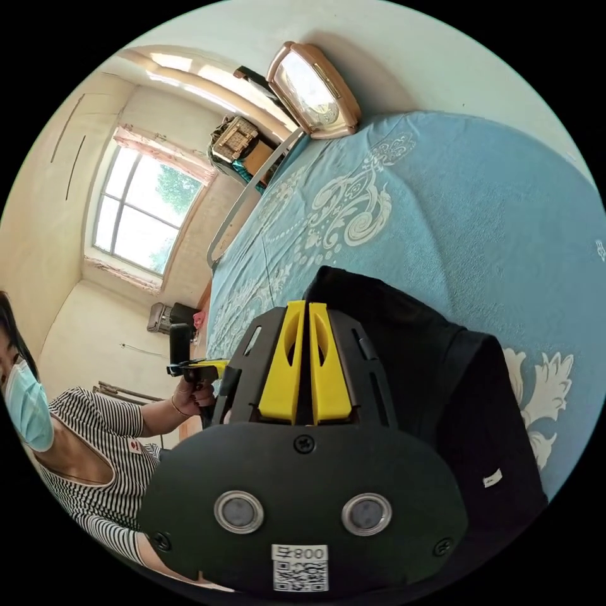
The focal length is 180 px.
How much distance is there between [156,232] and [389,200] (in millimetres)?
4450

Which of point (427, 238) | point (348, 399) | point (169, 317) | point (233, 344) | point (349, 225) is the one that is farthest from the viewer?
point (169, 317)

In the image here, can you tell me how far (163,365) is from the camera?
3.310 m

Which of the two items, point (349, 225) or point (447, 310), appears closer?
point (447, 310)

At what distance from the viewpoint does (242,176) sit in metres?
2.055

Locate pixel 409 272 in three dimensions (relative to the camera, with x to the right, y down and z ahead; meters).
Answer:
(0.130, -0.045, 0.196)

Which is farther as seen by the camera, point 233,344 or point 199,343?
point 199,343

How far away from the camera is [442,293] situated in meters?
0.158

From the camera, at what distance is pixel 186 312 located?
385.2 centimetres

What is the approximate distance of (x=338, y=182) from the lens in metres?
0.383

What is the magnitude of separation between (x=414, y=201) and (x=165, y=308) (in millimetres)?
5058

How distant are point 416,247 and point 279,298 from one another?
29.7 centimetres

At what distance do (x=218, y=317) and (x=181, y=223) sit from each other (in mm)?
3546

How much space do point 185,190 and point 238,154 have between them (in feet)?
5.444

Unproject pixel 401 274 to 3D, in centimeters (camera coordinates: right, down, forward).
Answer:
(12.2, -4.3, 20.4)

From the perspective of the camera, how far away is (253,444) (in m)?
0.043

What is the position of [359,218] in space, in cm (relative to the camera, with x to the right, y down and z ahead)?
(9.8, -16.4, 29.2)

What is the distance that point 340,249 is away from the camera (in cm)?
30.7

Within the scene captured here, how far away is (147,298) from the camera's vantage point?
3.471m

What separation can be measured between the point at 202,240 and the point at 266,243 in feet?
11.576

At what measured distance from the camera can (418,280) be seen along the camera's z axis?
18.5 centimetres

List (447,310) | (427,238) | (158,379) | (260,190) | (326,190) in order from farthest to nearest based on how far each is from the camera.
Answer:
1. (158,379)
2. (260,190)
3. (326,190)
4. (427,238)
5. (447,310)

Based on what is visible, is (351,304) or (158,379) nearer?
(351,304)
